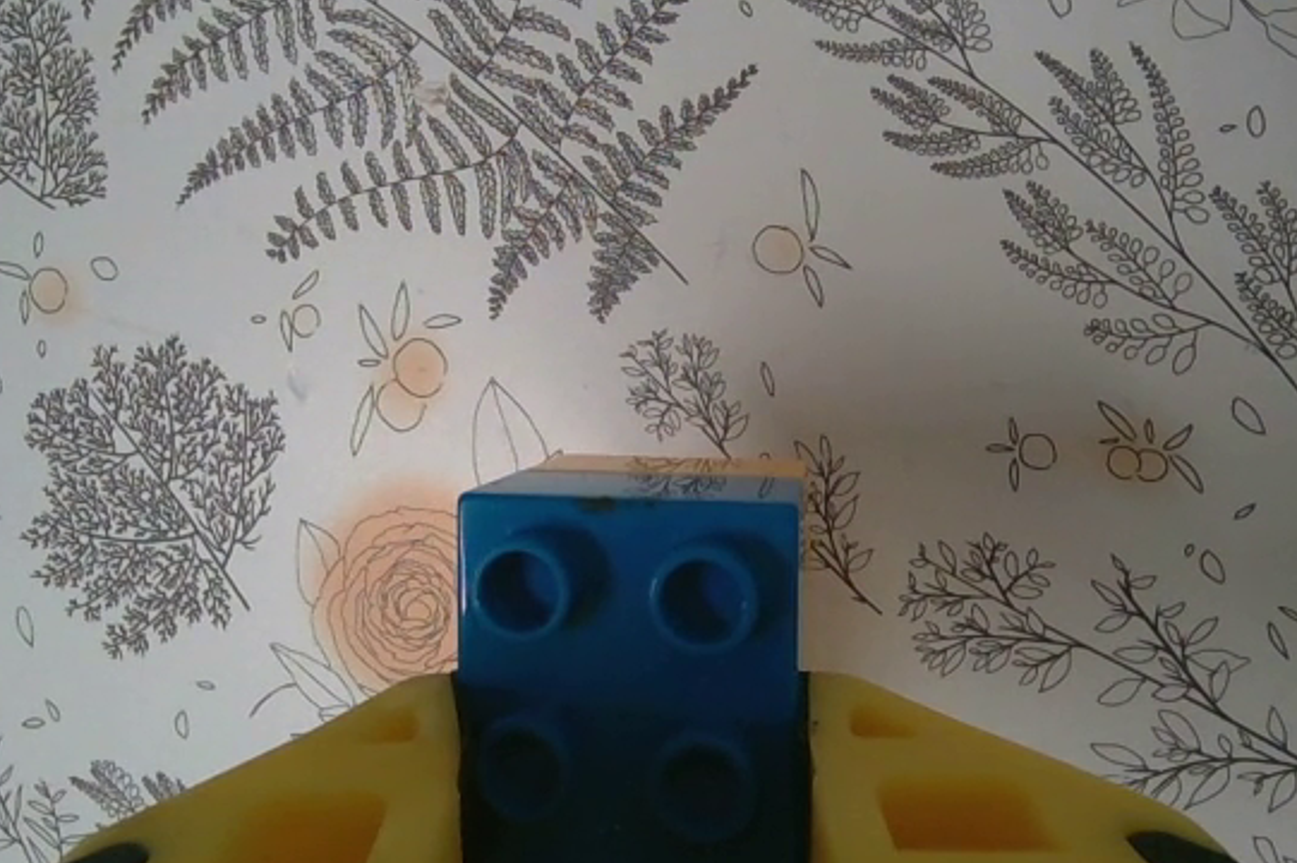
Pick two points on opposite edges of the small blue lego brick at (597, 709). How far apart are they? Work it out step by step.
Physical size ~ 3.2 cm
Opposite edges: (459, 709), (804, 709)
Size in pixels = 804 - 459 = 345 px
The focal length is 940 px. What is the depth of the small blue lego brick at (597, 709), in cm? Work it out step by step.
Depth = focal length * physical size / size in pixels = 940 * 3.2 / 345 = 8.7 cm
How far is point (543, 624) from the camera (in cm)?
8.4
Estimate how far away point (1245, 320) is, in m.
0.141
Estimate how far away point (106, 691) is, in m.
0.185
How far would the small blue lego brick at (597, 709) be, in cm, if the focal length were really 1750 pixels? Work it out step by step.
Depth = focal length * physical size / size in pixels = 1750 * 3.2 / 345 = 16.2 cm
